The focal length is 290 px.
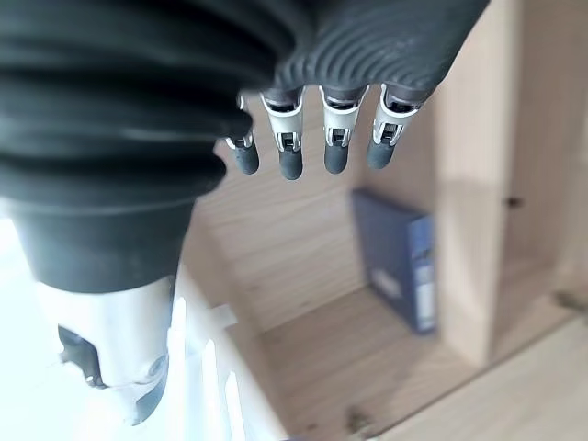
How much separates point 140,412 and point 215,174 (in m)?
0.092

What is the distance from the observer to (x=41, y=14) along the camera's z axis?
3.6 centimetres

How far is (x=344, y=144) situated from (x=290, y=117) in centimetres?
4.5

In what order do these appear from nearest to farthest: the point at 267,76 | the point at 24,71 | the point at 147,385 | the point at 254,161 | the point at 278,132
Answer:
the point at 24,71 < the point at 267,76 < the point at 147,385 < the point at 278,132 < the point at 254,161

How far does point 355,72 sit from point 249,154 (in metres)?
0.101

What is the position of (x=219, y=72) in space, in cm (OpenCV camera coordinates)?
(-1.1, -2.9, 5.3)

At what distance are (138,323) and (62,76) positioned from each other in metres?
0.056

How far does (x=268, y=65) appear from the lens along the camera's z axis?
63 mm

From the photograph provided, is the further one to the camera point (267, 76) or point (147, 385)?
point (147, 385)

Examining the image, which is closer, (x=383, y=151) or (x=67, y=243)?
(x=67, y=243)

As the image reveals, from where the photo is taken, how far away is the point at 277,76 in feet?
0.243

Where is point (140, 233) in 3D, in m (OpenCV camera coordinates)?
(-0.028, 0.000, 0.061)

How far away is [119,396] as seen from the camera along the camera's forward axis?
0.310 feet

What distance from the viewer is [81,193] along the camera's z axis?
0.048 m

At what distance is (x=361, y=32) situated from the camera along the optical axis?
0.066 metres

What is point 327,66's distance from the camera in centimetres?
7.7

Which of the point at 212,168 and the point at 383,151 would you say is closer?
the point at 212,168

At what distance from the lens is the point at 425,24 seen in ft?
0.218

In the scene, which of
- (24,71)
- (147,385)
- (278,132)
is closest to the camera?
(24,71)

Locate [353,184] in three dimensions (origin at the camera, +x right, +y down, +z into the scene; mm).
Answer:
(173, -114, 673)

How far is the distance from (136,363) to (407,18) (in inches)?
4.33

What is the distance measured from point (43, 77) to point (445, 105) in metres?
0.470

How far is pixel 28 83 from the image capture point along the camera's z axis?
0.040 metres
